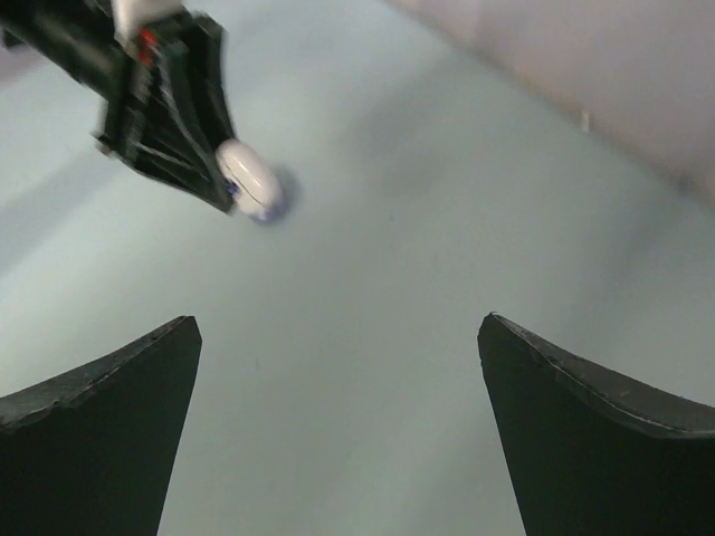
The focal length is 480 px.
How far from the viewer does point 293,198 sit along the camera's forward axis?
0.55 metres

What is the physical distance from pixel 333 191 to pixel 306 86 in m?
0.17

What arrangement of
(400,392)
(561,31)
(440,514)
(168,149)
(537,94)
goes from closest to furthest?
(168,149) → (440,514) → (400,392) → (561,31) → (537,94)

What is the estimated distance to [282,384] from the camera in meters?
0.45

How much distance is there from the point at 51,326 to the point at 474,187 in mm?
479

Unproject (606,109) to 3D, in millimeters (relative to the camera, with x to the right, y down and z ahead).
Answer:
(291, -185, 571)

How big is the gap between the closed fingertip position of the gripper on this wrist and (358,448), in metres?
0.31

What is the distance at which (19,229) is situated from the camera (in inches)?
21.16

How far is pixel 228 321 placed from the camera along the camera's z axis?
0.48 m

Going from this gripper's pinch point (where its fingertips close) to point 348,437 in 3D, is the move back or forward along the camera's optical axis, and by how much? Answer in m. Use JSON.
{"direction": "forward", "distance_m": 0.283}

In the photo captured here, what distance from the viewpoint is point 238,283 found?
0.50 metres

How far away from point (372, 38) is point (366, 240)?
320 mm

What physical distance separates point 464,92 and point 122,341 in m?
0.50

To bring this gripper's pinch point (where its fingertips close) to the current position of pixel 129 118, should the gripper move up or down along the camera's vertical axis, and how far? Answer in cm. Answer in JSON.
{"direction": "up", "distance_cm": 11.8}

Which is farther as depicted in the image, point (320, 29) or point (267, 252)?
point (320, 29)

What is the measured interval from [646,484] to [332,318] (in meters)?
0.42

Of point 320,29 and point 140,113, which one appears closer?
point 140,113

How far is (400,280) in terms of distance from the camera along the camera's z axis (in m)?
0.50

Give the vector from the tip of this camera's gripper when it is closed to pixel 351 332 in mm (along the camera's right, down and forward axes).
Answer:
(0, 46, 326)

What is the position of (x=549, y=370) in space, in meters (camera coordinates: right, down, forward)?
(0.040, 0.022, 0.102)

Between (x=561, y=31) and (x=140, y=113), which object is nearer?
(x=140, y=113)

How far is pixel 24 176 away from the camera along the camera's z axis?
0.57m

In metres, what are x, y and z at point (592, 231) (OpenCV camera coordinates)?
(0.251, -0.039, 0.521)

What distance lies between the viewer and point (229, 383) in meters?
0.46

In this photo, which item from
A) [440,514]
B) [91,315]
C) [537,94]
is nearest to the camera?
[440,514]

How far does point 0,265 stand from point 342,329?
391 millimetres

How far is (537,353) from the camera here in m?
0.11
